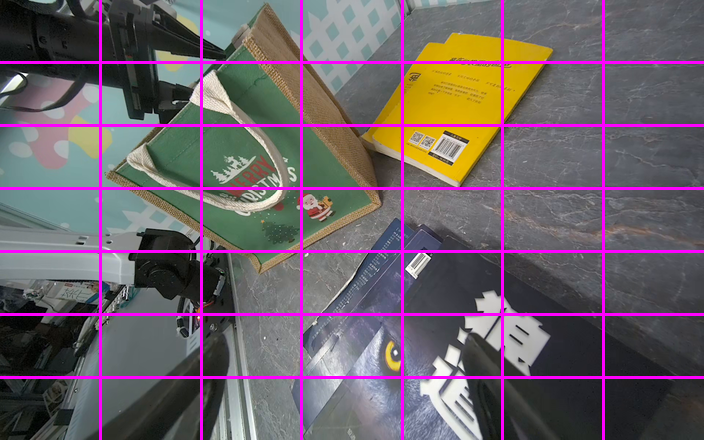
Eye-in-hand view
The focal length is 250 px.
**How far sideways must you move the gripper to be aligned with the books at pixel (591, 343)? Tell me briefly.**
Estimate: 15.7 cm right.

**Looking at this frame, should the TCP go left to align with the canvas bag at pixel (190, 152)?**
Yes.

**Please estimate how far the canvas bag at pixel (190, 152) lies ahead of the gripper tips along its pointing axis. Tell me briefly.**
About 20.8 cm.

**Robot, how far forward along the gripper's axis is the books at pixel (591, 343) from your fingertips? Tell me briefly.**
4.5 cm forward.

